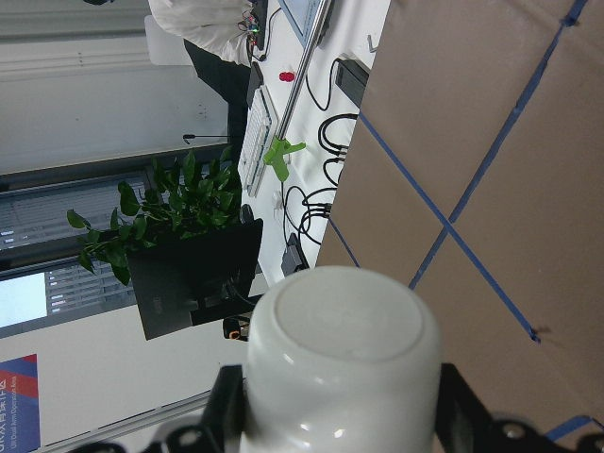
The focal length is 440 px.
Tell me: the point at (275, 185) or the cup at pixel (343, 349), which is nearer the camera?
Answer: The cup at pixel (343, 349).
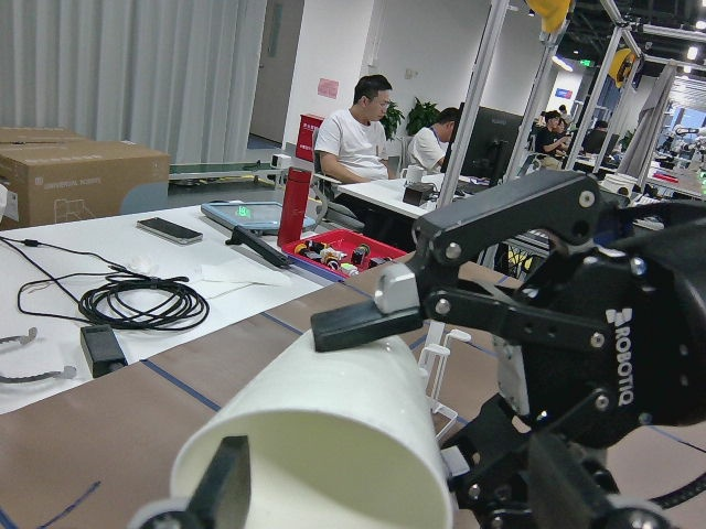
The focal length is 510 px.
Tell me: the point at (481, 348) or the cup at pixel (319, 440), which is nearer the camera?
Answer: The cup at pixel (319, 440).
